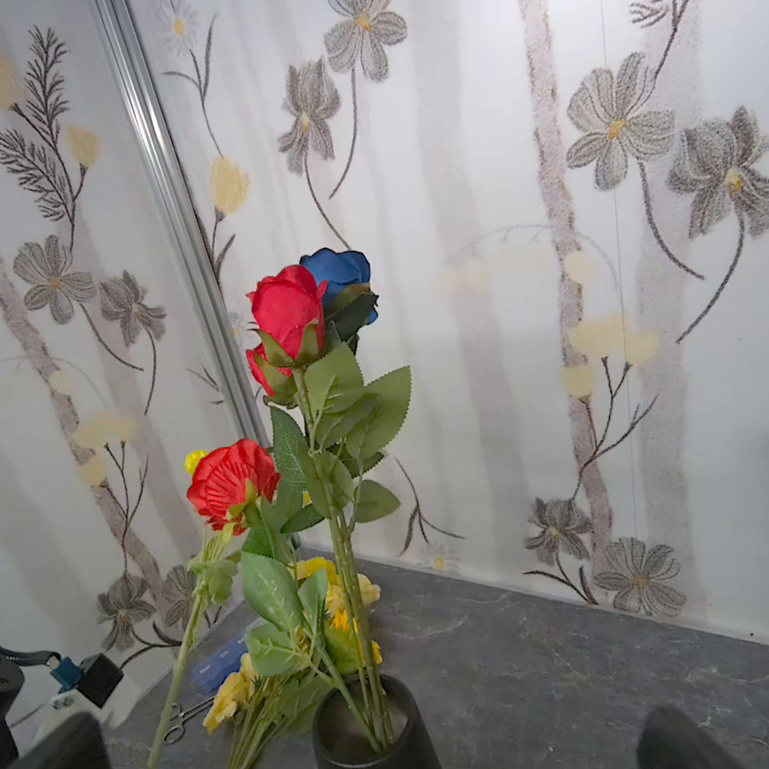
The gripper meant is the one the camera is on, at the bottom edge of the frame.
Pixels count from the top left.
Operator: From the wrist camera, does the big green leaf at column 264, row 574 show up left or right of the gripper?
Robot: left
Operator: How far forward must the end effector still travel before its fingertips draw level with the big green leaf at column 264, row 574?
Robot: ~25.0 cm
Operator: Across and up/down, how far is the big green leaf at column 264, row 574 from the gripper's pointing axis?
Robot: 7.5 cm to the left / 17.2 cm down
